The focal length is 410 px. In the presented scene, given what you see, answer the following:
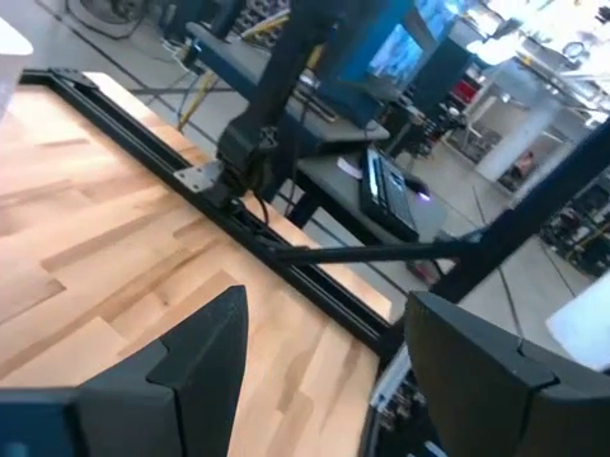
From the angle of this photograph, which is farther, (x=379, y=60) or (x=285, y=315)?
(x=379, y=60)

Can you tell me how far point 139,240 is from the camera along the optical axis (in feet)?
1.769

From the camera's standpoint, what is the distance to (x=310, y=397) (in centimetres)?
51.2

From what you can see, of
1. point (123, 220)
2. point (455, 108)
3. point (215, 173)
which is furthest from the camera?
point (455, 108)

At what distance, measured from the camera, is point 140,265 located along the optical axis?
1.654ft

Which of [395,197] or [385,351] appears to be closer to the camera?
[385,351]

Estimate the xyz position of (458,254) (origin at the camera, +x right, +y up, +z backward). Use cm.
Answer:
(20.7, -3.5, -56.5)

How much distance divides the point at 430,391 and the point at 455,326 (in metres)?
0.018

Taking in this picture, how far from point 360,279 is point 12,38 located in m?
0.650

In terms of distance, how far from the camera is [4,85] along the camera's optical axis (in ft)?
0.932

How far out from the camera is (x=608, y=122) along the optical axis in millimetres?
451

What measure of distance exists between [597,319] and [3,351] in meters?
4.200

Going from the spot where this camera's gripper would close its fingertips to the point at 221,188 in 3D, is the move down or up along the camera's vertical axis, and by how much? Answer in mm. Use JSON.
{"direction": "up", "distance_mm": 86}

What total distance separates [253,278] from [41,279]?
29.0 centimetres

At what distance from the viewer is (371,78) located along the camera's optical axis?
3.645 ft

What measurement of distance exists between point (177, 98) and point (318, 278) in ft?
10.784

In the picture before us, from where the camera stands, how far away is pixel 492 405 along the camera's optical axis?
2.67 inches

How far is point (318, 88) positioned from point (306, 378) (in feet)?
2.552

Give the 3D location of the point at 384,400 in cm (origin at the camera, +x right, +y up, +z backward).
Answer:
(11.0, -24.0, -57.4)

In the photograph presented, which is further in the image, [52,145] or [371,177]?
[371,177]

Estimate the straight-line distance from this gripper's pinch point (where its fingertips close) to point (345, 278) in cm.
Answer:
66.6

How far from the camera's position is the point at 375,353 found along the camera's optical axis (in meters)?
0.666

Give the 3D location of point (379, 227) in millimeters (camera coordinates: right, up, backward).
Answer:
(162, 1, -909)

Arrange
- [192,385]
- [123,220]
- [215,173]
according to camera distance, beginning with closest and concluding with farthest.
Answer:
1. [192,385]
2. [123,220]
3. [215,173]

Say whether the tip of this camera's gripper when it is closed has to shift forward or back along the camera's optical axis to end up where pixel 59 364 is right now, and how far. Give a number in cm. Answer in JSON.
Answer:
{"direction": "forward", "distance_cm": 24.7}

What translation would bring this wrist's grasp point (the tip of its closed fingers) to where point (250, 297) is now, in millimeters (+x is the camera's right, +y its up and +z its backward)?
(-84, -79, -477)

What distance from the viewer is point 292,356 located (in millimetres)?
548
